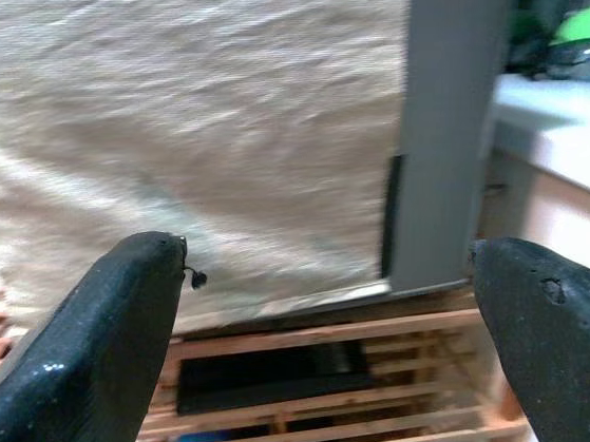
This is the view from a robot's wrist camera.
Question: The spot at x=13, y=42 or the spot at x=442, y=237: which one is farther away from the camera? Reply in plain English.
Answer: The spot at x=442, y=237 is the farther one.

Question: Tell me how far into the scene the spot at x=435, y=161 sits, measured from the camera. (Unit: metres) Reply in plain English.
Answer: It's 0.379 metres away.

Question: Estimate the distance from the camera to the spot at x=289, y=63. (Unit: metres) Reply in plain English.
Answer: The spot at x=289, y=63 sits about 0.309 metres away.

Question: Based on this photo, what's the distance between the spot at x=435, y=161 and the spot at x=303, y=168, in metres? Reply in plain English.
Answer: It's about 0.123 metres.

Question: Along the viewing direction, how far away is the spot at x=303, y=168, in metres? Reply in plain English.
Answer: About 0.349 metres from the camera.

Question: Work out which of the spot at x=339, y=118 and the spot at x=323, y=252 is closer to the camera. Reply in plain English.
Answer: The spot at x=339, y=118 is closer to the camera.

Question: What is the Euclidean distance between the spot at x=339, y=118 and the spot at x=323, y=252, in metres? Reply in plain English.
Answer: ~0.122 metres

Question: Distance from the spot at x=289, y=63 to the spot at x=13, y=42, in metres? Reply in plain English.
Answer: The distance is about 0.186 metres.

